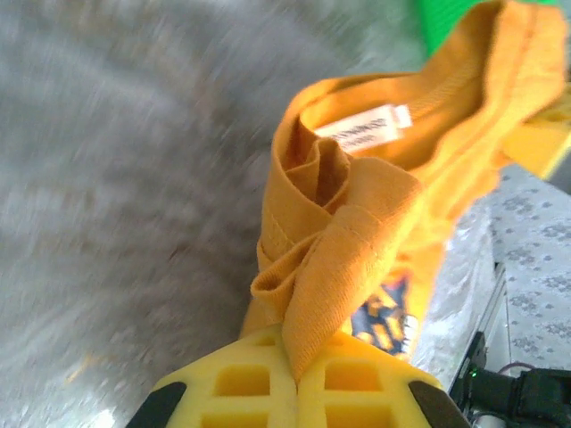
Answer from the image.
Question: Between the surface at (390, 251) and the surface at (553, 291), which is at greater depth?
1. the surface at (553, 291)
2. the surface at (390, 251)
Answer: 1

Question: Measured from the camera, is the surface at (158, 315) farther than the surface at (270, 302)?
1. No
2. Yes
Answer: 2

Question: What's the depth of the surface at (11, 213) in this frame?
1. 25 cm
2. 6 cm
3. 13 cm
Answer: 3

Question: Give the depth of the surface at (407, 135) relative to the camera.
1. 79 cm
2. 47 cm
3. 27 cm
4. 16 cm
Answer: 4

Question: How far away from the viewer does the surface at (79, 266) sit?
1. 8 cm
2. 14 cm
Answer: 2

Question: What's the straight distance from the surface at (79, 266) over to the surface at (11, 213)?
1. 7 cm
2. 3 cm
3. 15 cm
Answer: 2

